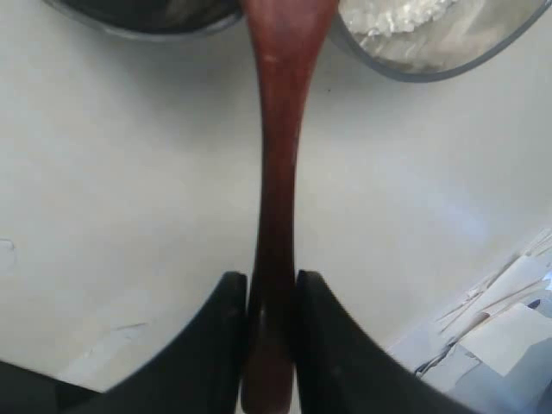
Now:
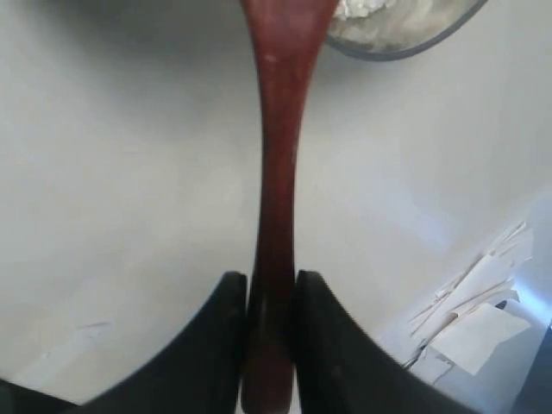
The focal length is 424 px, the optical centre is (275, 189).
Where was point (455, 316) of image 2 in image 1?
[487, 315]
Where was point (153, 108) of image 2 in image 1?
[189, 124]
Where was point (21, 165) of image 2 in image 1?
[66, 182]
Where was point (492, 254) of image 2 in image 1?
[528, 255]
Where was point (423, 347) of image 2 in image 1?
[451, 344]
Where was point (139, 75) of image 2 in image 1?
[176, 94]
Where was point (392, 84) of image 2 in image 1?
[429, 91]
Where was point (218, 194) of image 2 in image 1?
[251, 203]
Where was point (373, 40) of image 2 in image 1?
[413, 60]
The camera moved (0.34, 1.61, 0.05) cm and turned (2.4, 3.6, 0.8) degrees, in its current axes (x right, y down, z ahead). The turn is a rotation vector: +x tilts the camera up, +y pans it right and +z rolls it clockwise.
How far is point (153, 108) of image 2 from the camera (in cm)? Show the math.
Match in image 1: (189, 124)
Lens distortion: small
Corrected for the turn = (189, 124) rotated by (-2.4, -3.6, -0.8) degrees = (161, 143)
Disparity in y = 143 - 108 = 35 px
Pixels from centre = 143 - 189 = -46 px
Depth = (focal length * move down - pixels from centre * move ahead) / disparity = (424 * 1.61 - (-46) * 0.05) / 35 = (682.64 - (-2.3)) / 35 = 684.94 / 35 = 19.6 cm
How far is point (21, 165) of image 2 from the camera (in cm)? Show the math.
Match in image 1: (66, 182)
Lens distortion: small
Corrected for the turn = (66, 182) rotated by (-2.4, -3.6, -0.8) degrees = (32, 203)
Disparity in y = 203 - 165 = 38 px
Pixels from centre = 203 - 189 = 14 px
Depth = (focal length * move down - pixels from centre * move ahead) / disparity = (424 * 1.61 - 14 * 0.05) / 38 = (682.64 - 0.7) / 38 = 681.94 / 38 = 17.9 cm
